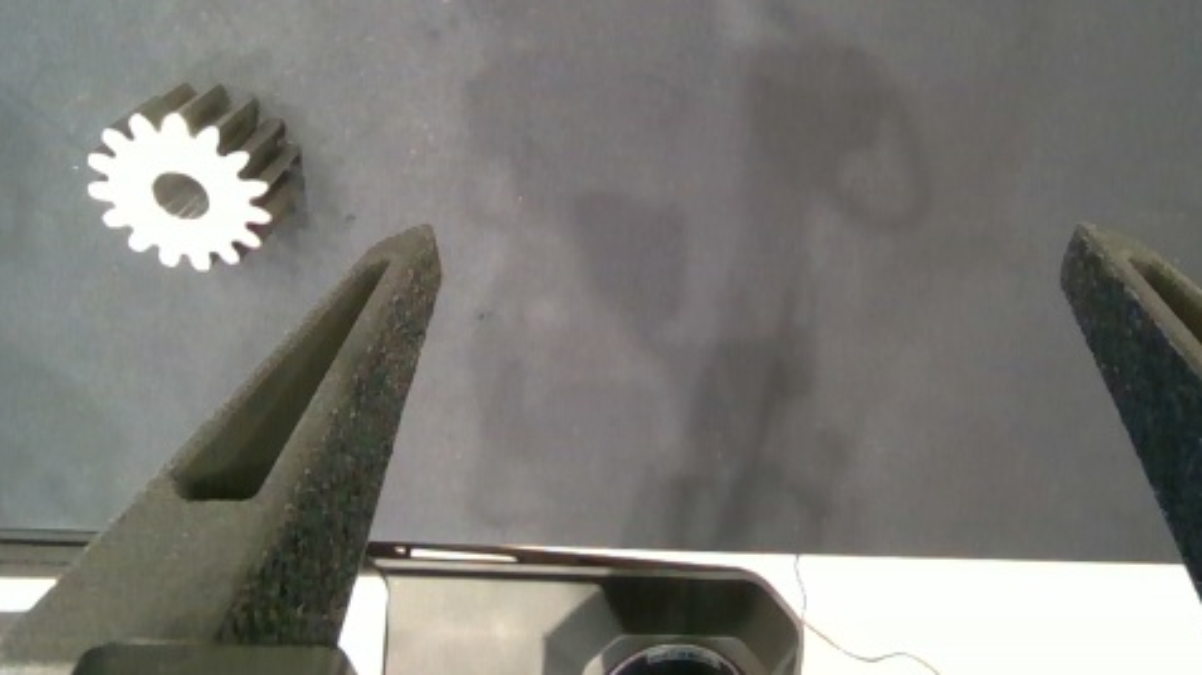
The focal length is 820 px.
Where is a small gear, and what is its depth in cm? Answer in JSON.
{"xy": [197, 164], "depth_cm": 23.3}
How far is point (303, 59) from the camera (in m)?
0.25
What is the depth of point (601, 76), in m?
0.26
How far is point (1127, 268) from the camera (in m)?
0.11
